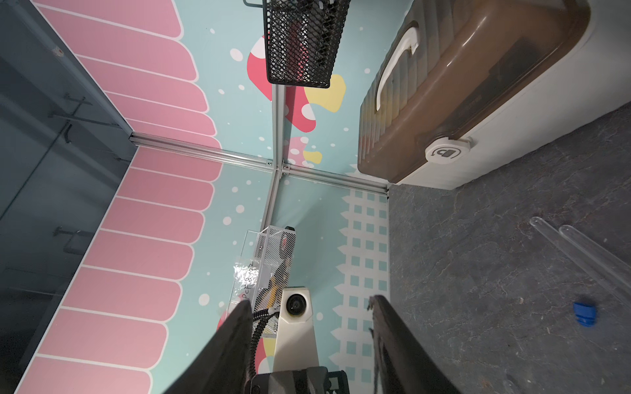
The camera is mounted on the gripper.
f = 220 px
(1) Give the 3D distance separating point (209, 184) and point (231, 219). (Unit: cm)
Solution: 15.0 cm.
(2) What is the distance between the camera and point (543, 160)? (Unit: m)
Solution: 0.319 m.
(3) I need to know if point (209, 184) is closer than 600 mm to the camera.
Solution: Nope.
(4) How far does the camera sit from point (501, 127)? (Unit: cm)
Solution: 29.2 cm.
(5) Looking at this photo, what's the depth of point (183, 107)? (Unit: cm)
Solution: 64.9 cm.
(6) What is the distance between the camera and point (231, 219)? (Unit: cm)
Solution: 76.4 cm.
